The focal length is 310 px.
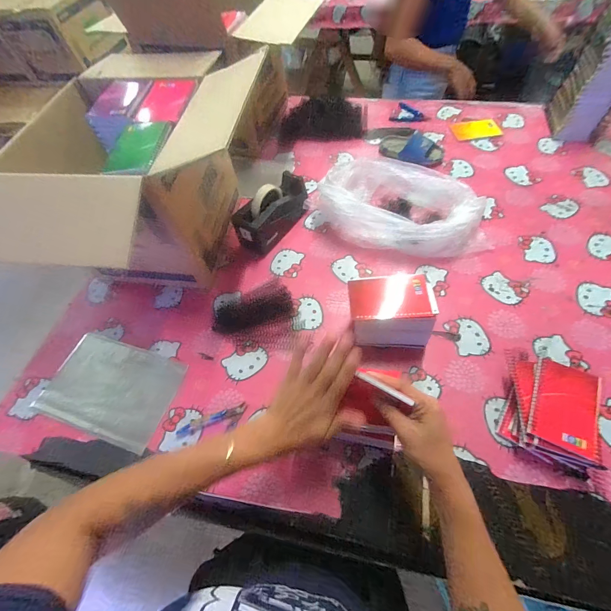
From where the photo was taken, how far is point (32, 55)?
1.83m

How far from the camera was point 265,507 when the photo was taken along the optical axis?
47.3 cm

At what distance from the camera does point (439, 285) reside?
2.206 ft

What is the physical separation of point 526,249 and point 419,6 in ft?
3.14

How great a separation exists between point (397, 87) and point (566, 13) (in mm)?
1062

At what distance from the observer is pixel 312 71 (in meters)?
2.38

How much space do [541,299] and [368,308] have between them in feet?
1.27

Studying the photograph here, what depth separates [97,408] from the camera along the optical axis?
58.2 cm

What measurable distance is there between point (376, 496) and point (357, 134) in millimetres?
997

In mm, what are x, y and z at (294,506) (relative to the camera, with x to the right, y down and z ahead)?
(-17, 310, 485)

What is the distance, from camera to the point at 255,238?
71.8 cm

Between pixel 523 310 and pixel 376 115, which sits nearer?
pixel 523 310

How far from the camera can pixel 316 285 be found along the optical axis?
70.1 cm

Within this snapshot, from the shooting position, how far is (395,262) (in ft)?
2.34

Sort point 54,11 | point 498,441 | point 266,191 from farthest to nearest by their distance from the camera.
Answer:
point 54,11, point 266,191, point 498,441

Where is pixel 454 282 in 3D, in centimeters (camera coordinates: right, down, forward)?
(31.9, -5.0, 67.4)

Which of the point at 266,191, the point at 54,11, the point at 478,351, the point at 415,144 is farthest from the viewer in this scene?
the point at 54,11

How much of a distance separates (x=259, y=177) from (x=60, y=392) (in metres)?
0.74

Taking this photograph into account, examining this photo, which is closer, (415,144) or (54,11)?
(415,144)

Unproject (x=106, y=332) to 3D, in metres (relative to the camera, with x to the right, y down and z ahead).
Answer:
(-0.427, 0.058, 0.675)

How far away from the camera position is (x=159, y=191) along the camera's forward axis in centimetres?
51.1

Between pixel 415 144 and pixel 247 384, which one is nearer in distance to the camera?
pixel 247 384

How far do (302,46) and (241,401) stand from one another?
260.6 cm
